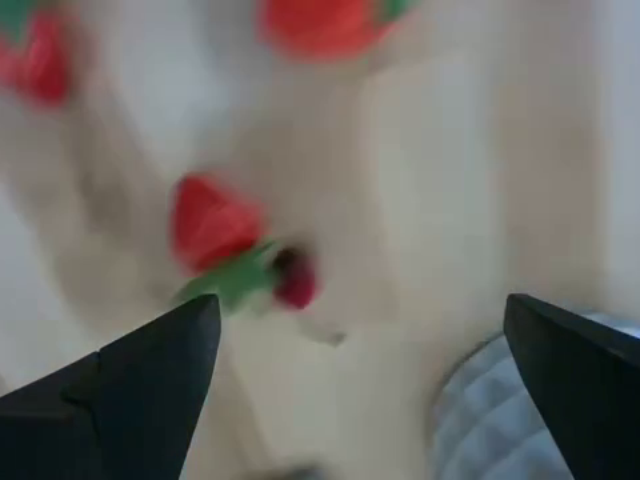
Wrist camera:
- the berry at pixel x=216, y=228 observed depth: 14.7 centimeters
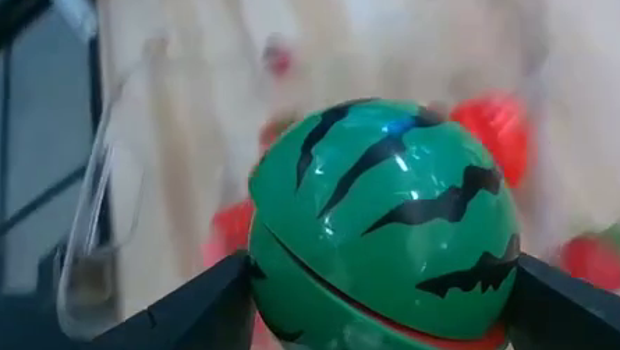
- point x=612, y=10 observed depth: 25.8 centimeters
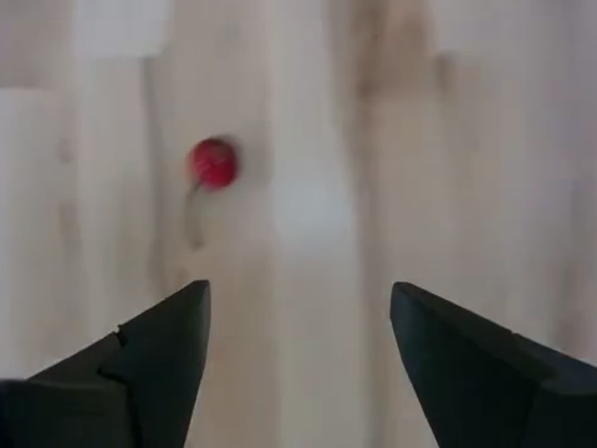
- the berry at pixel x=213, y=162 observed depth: 17.4 centimeters
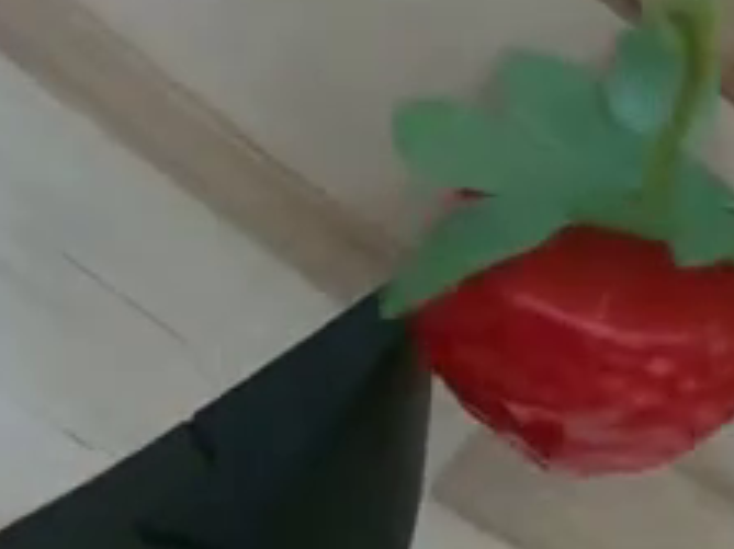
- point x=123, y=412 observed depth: 13.4 centimeters
